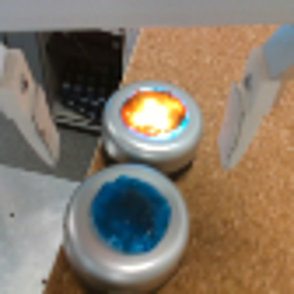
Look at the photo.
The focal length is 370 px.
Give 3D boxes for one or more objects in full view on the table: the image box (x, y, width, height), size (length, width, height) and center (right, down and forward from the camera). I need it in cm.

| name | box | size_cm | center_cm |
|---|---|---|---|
| silver round button light | [102, 80, 101, 92] | [6.6, 6.4, 4.0] | [0.3, -1.0, 25.7] |

